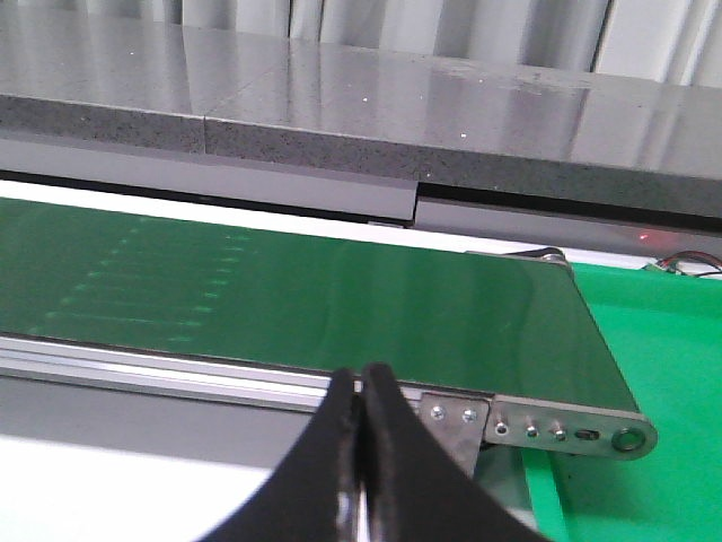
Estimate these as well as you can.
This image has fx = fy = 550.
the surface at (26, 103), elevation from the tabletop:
91mm
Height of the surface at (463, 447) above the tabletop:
39mm
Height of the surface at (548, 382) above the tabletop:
72mm
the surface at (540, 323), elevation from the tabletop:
71mm
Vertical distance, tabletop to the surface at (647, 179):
87mm
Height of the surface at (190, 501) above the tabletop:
0mm
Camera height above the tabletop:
259mm
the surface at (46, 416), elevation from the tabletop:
0mm
